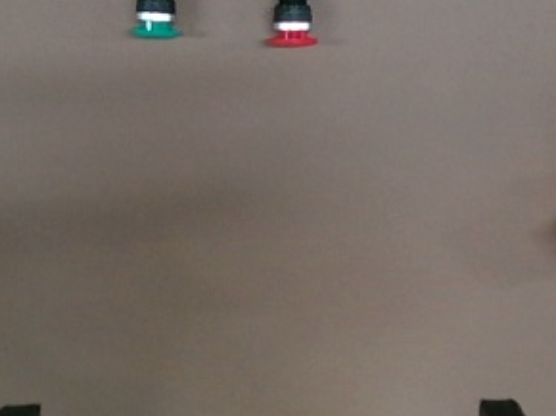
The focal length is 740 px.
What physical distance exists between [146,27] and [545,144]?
0.328 metres

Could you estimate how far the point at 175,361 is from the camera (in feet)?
2.217

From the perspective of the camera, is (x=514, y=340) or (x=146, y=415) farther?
(x=146, y=415)

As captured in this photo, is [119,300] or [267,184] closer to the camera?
[267,184]

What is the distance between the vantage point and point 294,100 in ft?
1.939

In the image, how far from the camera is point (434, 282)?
2.084 ft

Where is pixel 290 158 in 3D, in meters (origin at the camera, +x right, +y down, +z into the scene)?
(0.011, -0.041, 0.607)

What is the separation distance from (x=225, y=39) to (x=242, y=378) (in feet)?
0.988

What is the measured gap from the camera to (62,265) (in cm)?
65.1

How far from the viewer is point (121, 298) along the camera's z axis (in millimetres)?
658

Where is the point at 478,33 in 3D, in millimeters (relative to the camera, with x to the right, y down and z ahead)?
(156, -136, 564)

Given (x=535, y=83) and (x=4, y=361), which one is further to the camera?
(x=4, y=361)

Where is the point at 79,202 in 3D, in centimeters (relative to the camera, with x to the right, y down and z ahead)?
(-16.6, -0.6, 63.1)

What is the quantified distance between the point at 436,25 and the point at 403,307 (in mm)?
242

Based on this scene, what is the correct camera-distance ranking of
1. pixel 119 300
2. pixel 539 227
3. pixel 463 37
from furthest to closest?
pixel 119 300, pixel 539 227, pixel 463 37

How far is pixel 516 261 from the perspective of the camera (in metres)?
0.624

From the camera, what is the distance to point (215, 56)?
1.914 ft

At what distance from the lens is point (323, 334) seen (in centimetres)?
65.8

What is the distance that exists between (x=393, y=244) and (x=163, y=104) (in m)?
0.223

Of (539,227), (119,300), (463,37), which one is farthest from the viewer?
(119,300)

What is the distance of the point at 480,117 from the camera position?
1.921 ft

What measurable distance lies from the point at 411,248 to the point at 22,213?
0.330 m

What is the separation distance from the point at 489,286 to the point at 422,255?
65 mm
